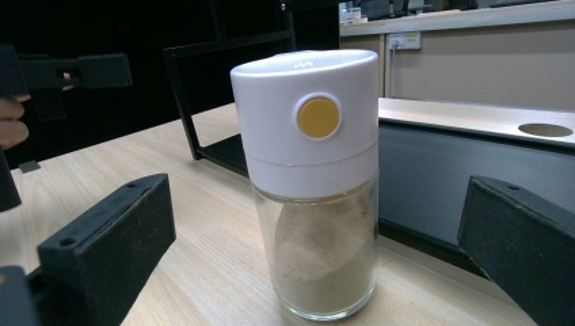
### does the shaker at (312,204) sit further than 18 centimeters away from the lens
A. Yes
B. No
B. No

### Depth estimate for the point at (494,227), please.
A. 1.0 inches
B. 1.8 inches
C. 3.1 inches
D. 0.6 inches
C. 3.1 inches

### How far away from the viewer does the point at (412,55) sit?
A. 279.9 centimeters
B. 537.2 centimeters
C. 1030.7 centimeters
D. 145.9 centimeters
D. 145.9 centimeters

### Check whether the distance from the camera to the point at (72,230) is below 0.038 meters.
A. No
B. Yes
A. No

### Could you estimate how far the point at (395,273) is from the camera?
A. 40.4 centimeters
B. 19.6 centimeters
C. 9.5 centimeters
B. 19.6 centimeters

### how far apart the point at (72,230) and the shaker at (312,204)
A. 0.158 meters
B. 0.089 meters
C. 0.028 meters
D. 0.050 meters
B. 0.089 meters

